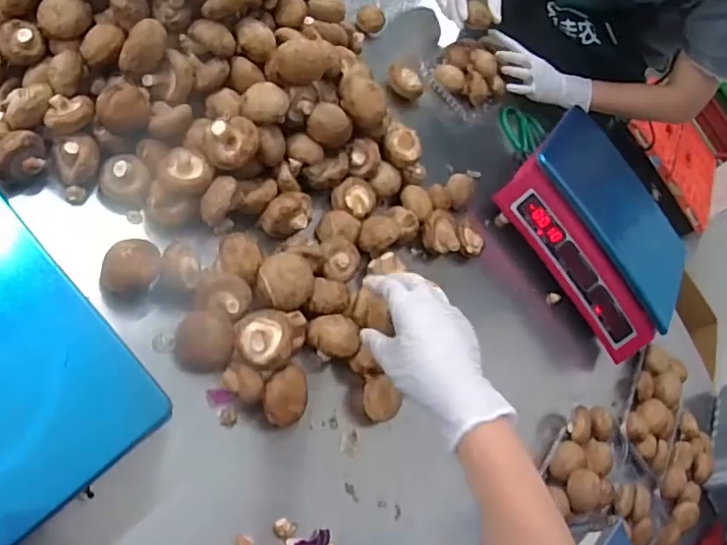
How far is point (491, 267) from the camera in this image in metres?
0.787

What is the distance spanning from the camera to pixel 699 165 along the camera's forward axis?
1.686 metres

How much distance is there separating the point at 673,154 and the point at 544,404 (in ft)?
3.940

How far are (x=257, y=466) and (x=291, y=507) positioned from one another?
4.9 centimetres

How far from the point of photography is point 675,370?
856mm

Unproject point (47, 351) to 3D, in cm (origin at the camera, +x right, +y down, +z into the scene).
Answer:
(-20.0, 4.8, 34.5)

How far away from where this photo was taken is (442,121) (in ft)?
2.833

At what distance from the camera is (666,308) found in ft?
2.544

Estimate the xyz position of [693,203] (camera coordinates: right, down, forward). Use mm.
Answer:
(998, -237, 1599)

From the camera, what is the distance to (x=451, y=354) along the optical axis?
434mm

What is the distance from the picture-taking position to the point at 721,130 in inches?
83.49

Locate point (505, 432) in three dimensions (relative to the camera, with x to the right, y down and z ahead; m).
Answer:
(0.101, 0.103, 0.396)

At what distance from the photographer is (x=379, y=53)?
0.905 m

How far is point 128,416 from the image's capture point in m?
0.356
